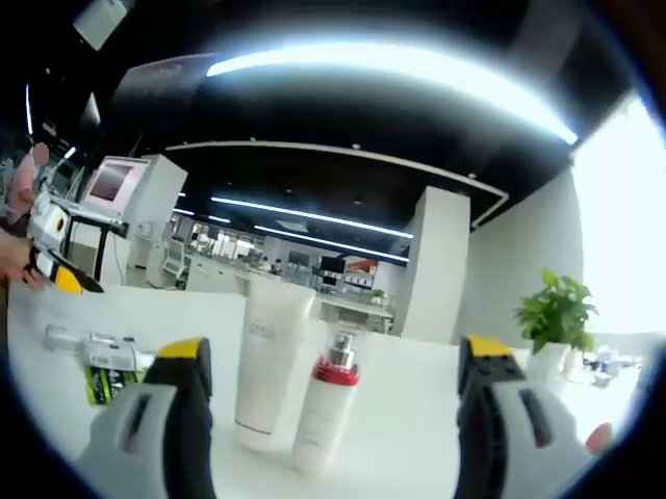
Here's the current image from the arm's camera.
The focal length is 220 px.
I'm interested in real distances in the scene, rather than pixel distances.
How far is the point at (329, 92) away from the point at (474, 256)?
Answer:
~3.24 m
Tell me how far it is between the point at (356, 152) and the point at (346, 348).
Answer:
~2.81 m
Length of the straight line joining the point at (326, 232) and the point at (423, 176)?
Answer:
~2.50 m
Tell me if the point at (326, 232) is farther away than the point at (356, 152).
Answer:
yes
nearer the camera? the point at (423, 176) or the point at (329, 92)
Answer:
the point at (329, 92)
Estimate the camera's range to the point at (481, 153).
Answer:
~1.93 m
How far off is the point at (346, 348) from whoever took this picture?
Answer:
~0.16 m
